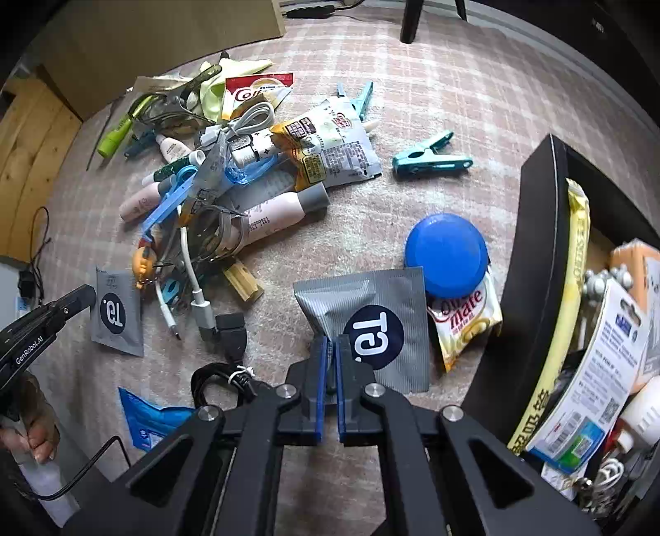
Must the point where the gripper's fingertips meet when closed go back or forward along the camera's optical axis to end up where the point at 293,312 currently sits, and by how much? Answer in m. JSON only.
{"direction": "forward", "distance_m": 0.029}

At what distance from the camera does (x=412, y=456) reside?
0.157 ft

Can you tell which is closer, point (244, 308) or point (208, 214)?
point (208, 214)

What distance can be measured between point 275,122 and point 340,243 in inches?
4.92

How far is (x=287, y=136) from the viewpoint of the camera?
14.9 centimetres

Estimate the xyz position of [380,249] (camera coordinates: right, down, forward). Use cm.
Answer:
(3.1, -1.5, 15.7)

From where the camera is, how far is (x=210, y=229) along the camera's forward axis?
0.14m

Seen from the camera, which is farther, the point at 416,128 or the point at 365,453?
the point at 416,128

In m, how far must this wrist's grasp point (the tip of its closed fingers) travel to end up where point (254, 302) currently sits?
0.07

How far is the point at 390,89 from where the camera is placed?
0.582 ft

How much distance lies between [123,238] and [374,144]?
0.850 ft

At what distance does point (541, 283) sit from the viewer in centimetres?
9.9

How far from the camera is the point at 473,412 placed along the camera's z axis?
11.7cm

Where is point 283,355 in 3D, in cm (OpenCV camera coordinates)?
(-3.1, 5.3, 15.5)

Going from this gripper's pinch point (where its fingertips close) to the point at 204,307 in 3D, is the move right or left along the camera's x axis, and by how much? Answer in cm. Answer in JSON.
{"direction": "left", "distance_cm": 7.9}

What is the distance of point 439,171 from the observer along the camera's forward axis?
16.0 cm

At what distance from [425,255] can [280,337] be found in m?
0.10

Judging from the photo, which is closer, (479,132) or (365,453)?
(365,453)

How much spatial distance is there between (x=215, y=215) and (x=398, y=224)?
117 millimetres

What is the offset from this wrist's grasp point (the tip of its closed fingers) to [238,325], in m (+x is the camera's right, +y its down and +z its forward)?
(-0.059, -0.004, 0.019)

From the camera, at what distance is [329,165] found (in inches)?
6.14

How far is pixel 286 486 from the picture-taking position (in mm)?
139

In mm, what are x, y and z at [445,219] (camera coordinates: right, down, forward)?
(68, -32, 137)

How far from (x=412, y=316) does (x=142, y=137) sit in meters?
0.32

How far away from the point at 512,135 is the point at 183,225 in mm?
271
